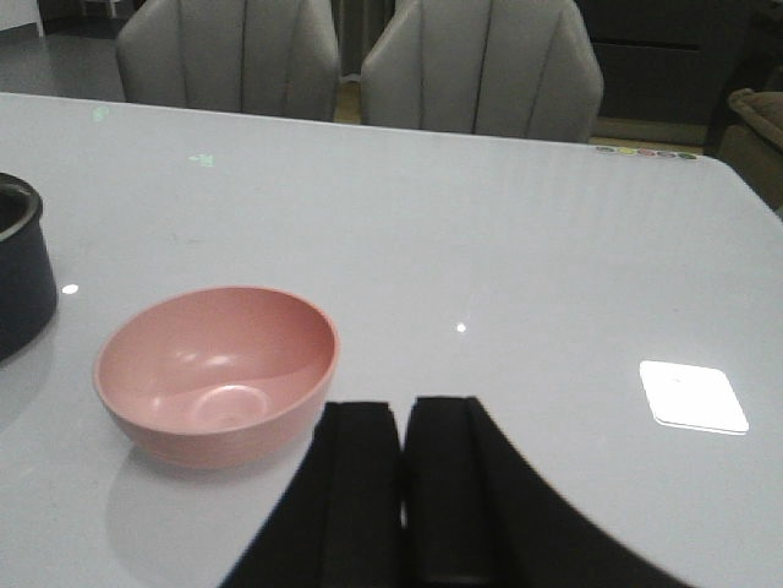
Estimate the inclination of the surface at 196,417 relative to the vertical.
Roughly 86 degrees
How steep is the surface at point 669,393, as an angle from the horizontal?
Roughly 0 degrees
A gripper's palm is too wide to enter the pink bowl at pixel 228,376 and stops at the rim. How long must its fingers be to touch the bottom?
Roughly 4.6cm
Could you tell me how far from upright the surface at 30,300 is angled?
Roughly 6 degrees
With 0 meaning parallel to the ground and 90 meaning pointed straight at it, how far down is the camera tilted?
Roughly 33 degrees
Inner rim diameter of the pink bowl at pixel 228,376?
Roughly 12.6cm
